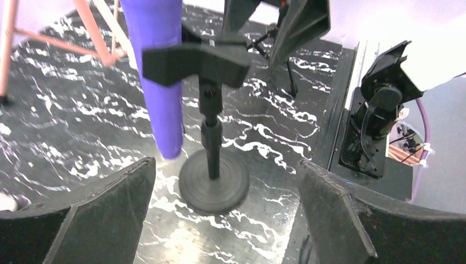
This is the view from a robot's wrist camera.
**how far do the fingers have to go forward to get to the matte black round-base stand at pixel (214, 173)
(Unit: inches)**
3.7 in in the pointing direction.

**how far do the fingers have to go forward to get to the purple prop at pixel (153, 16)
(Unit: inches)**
2.2 in in the pointing direction.

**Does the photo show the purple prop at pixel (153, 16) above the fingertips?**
Yes.

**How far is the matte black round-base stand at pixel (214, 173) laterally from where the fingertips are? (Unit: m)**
It comes to 0.018 m to the left.

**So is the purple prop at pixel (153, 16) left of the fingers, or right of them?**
The answer is left.

